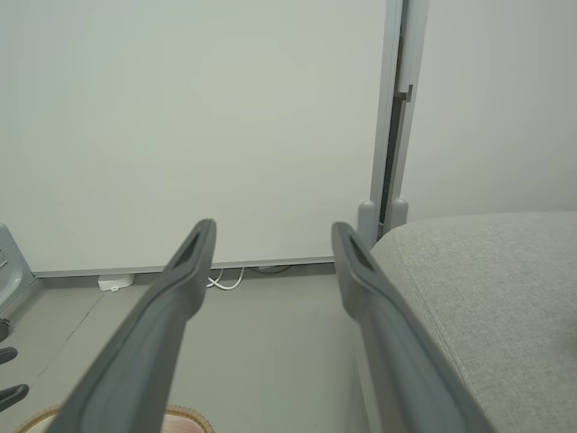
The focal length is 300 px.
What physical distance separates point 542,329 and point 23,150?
938 mm

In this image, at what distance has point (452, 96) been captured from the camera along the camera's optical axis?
2.011ft

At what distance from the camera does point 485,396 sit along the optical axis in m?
0.216

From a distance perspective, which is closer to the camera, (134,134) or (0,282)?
(134,134)

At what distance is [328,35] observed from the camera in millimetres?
553

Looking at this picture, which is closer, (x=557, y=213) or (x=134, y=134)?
(x=557, y=213)

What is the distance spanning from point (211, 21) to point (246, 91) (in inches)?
5.45

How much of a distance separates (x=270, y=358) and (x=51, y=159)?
2.205 feet

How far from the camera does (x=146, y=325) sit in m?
0.064

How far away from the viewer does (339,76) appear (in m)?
0.589

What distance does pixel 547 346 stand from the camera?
228mm

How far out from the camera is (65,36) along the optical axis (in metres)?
0.529

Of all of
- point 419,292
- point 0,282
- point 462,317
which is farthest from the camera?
point 0,282

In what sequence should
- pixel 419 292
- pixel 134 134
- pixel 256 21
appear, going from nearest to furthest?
pixel 419 292 → pixel 256 21 → pixel 134 134

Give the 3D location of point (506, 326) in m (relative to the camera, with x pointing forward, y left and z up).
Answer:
(0.253, -0.187, -0.094)

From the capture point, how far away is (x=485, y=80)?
23.52 inches

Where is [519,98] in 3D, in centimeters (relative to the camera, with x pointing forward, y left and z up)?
(61.5, -48.6, 24.7)

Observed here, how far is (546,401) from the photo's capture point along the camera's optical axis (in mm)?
197

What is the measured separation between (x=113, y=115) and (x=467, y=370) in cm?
72.0

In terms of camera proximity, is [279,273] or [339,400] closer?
[339,400]

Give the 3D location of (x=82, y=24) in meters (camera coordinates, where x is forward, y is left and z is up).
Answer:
(0.521, 0.391, 0.364)

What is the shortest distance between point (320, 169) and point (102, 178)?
51.3 cm

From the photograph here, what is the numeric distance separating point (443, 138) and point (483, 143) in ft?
0.314
